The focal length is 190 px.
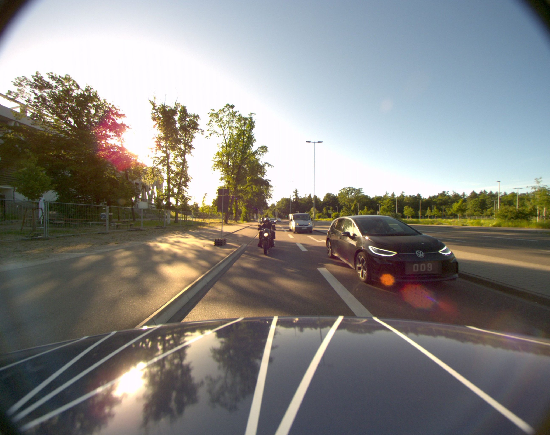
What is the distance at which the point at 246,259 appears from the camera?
315 inches

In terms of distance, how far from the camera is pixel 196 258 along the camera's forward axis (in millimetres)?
7402

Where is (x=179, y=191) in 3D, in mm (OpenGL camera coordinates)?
(-14841, 4364, -29746)

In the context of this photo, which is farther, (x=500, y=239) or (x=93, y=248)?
(x=500, y=239)

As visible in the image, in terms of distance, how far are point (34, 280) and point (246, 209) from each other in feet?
173

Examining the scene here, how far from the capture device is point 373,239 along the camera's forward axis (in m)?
5.00

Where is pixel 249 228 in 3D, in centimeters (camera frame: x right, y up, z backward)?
(-404, -125, -2901)

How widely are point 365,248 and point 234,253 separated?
19.1 feet

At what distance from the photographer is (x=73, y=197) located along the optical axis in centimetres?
2358

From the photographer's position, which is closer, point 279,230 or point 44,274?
point 44,274

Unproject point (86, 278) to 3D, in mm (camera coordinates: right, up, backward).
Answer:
(-4736, -1476, -4813)

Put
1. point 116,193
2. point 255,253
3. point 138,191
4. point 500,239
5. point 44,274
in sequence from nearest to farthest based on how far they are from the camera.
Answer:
point 44,274 → point 255,253 → point 500,239 → point 116,193 → point 138,191

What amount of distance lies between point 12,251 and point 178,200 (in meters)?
24.6

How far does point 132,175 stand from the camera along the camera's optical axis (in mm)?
33044

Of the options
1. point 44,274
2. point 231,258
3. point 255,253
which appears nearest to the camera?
point 44,274

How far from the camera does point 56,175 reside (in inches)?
877

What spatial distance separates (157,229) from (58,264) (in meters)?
14.2

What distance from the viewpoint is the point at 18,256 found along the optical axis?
23.1 feet

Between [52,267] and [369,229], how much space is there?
31.7 ft

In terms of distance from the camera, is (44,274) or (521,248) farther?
(521,248)

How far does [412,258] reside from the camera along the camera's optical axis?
3890 mm

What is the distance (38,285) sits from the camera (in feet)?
14.1

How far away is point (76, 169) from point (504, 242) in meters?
38.1
